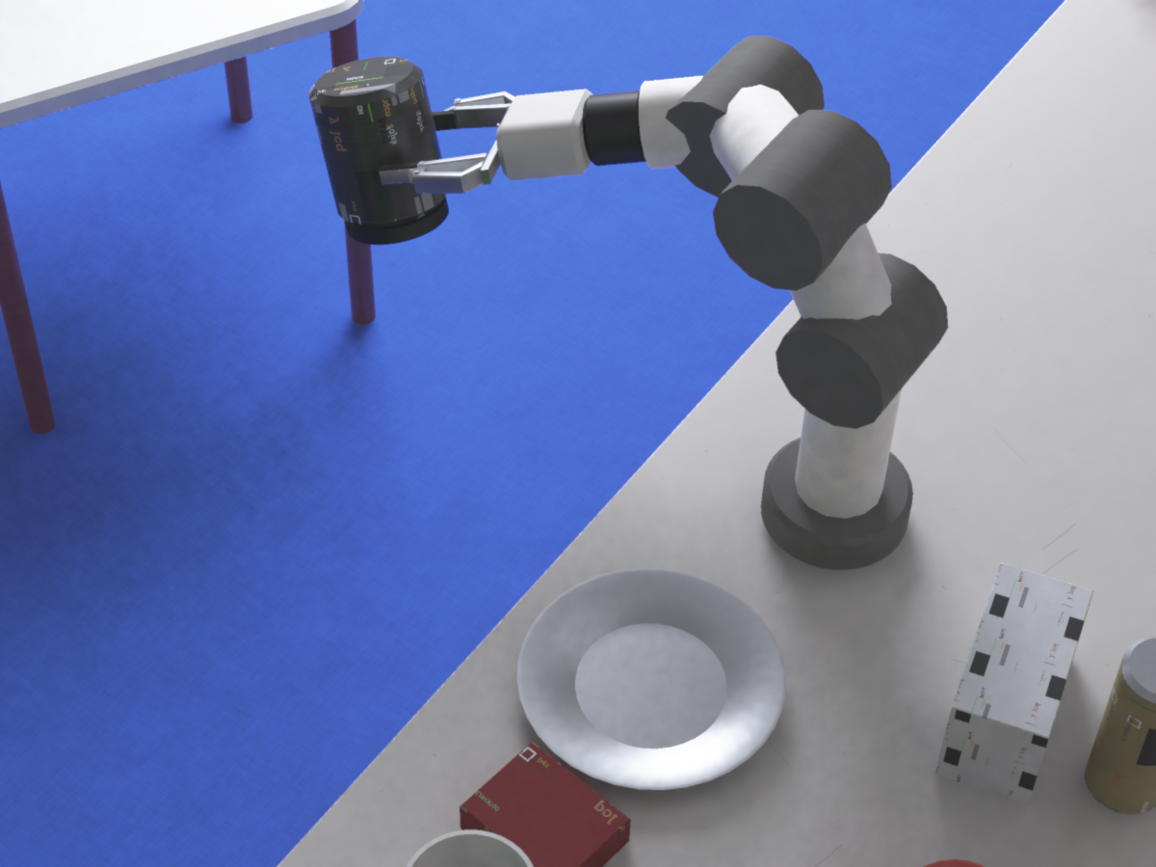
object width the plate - 0.18 m
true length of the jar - 0.14 m
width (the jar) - 0.08 m
